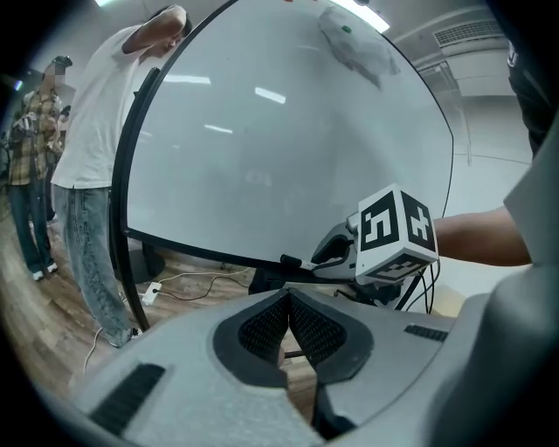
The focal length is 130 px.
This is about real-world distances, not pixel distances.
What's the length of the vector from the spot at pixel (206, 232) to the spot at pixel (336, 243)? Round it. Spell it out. Nine inches
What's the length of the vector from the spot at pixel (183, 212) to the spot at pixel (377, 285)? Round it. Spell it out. Twelve inches
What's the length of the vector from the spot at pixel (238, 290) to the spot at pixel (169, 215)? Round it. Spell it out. Forty-eight inches
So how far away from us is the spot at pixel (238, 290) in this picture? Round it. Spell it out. Forty-seven inches
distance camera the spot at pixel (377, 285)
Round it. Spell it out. Six inches
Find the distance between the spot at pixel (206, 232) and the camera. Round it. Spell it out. Eight inches
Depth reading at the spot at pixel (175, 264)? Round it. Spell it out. Forty-five inches
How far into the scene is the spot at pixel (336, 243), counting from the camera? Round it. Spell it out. Nine inches
